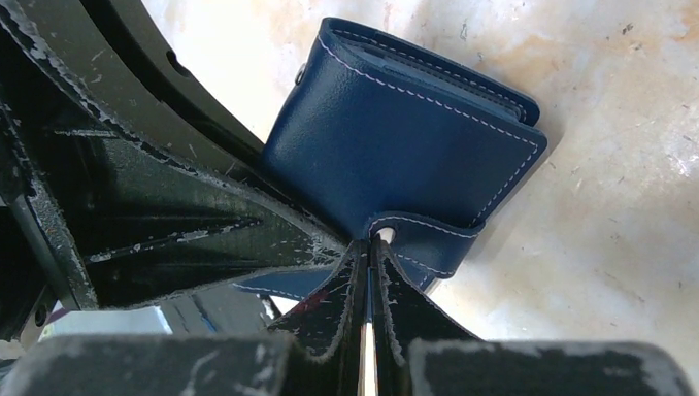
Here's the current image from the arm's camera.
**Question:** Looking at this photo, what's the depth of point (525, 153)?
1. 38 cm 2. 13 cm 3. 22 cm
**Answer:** 2

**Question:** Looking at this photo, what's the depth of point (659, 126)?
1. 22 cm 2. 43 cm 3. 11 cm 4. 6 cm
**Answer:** 3

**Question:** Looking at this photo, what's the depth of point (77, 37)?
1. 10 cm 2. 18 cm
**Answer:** 1

